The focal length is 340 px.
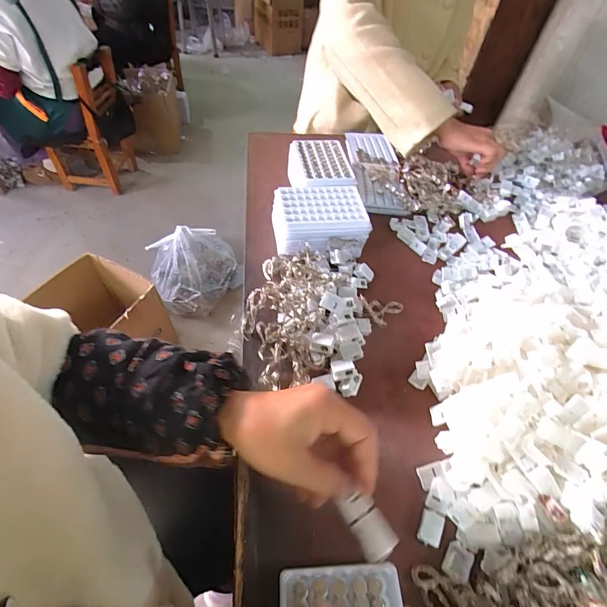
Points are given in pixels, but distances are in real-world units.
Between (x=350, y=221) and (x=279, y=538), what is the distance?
0.38 m

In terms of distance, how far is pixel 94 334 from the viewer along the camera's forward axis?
31.3cm

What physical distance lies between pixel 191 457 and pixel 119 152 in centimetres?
193.9

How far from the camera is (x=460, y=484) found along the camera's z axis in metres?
0.32

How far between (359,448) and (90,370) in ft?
0.73

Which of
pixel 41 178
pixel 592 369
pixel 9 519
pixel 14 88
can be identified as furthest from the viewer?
pixel 41 178

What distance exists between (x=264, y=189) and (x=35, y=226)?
1.42 m

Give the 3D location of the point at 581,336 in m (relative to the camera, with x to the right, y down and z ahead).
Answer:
(0.294, 0.035, 0.360)

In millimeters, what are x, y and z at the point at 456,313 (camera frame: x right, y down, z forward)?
(207, 13, 460)

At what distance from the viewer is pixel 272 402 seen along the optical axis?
254 millimetres

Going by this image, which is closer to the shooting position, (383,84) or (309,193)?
(309,193)

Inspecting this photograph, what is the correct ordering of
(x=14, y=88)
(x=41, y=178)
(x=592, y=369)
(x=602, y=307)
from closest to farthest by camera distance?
(x=592, y=369), (x=602, y=307), (x=14, y=88), (x=41, y=178)

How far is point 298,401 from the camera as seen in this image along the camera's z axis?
253mm

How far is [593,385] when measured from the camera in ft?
1.11

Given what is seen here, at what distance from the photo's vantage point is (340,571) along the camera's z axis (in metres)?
0.28

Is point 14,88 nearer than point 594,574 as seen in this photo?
No

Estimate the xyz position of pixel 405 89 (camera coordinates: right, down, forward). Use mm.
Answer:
(174, -365, 581)

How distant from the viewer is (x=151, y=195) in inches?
64.91

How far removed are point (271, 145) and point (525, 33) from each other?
1.04 m

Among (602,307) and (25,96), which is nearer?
(602,307)

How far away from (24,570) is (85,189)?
6.254 feet

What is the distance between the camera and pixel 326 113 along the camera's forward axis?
0.86 meters

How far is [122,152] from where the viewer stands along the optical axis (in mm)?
1766
